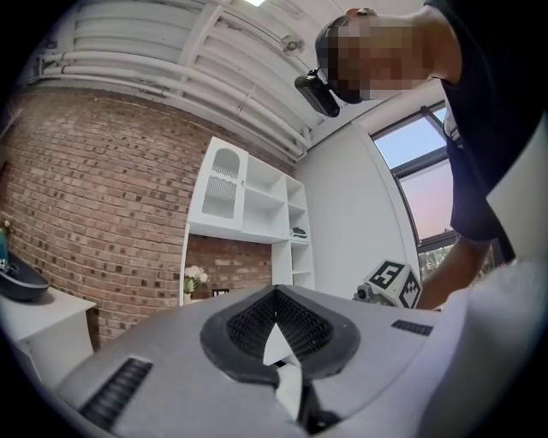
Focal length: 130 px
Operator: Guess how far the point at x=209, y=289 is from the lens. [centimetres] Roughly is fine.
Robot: 81 cm
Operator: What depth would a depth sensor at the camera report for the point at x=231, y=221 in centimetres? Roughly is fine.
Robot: 74 cm
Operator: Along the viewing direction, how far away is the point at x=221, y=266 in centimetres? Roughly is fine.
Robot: 92 cm
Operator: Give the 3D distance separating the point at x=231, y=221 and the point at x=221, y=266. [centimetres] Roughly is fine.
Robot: 43 cm
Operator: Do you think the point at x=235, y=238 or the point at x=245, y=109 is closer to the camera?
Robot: The point at x=235, y=238
